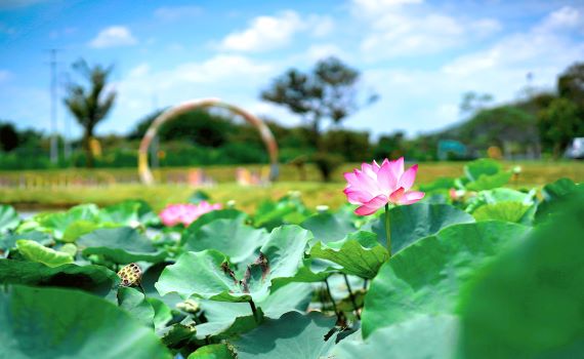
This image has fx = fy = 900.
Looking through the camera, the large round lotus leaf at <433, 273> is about one hundred seventy centimetres away.
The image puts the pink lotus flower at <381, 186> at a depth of two hundred eighteen centimetres.
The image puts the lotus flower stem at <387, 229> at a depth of two hundred eleven centimetres.
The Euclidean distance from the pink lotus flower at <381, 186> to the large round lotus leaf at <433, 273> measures fifty centimetres.
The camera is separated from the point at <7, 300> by one hundred fifty-five centimetres.
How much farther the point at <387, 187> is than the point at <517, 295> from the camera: ninety-one centimetres.
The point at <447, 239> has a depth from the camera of one hundred seventy-one centimetres.
